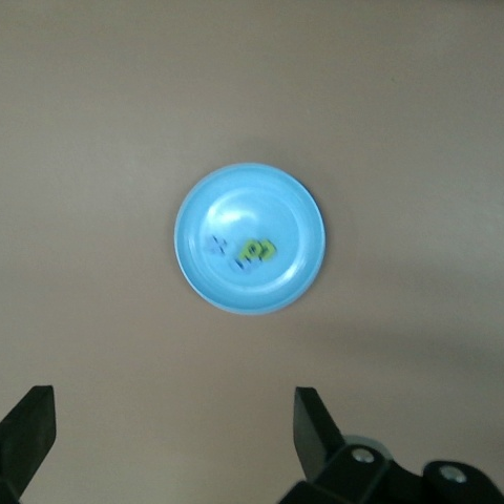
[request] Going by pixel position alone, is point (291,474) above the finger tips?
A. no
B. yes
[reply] A
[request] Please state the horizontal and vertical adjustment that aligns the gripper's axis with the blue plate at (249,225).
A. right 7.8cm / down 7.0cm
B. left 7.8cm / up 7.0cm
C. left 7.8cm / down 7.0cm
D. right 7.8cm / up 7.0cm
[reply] D
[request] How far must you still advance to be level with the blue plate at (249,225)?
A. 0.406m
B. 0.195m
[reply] A
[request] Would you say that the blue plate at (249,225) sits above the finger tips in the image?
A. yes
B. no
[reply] A
